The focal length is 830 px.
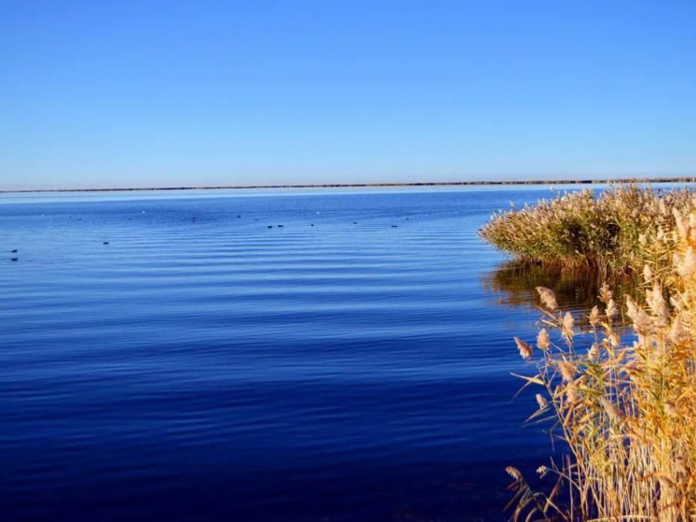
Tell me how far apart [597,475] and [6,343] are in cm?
1213

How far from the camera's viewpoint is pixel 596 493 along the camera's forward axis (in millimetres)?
7421

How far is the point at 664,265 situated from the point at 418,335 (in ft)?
16.3

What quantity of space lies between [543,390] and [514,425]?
1861mm

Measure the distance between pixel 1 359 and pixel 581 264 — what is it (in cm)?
1662

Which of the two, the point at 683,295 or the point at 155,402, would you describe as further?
the point at 155,402

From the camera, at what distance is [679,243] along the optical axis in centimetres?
831

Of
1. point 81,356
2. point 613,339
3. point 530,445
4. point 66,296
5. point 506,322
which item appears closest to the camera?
point 613,339

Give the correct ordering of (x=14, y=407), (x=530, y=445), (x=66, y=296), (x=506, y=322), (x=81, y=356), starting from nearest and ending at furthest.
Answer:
(x=530, y=445) < (x=14, y=407) < (x=81, y=356) < (x=506, y=322) < (x=66, y=296)

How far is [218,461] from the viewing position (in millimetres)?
8674

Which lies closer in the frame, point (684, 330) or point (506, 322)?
point (684, 330)

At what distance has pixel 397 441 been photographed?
9.21 m

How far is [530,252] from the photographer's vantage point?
26.8m

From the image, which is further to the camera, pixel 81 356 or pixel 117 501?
pixel 81 356

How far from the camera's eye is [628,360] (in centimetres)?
698

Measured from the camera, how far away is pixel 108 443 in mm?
9316

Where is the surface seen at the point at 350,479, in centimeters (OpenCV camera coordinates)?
(3, 212, 809)

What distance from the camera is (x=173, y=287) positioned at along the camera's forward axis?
931 inches

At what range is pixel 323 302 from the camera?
65.9ft

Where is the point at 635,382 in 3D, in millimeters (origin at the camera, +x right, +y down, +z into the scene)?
(1971, 832, 5695)

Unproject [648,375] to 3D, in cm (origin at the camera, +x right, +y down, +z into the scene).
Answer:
(204, 77, 562)

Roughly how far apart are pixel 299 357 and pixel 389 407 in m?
3.43

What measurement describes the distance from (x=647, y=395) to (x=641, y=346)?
1.37 ft
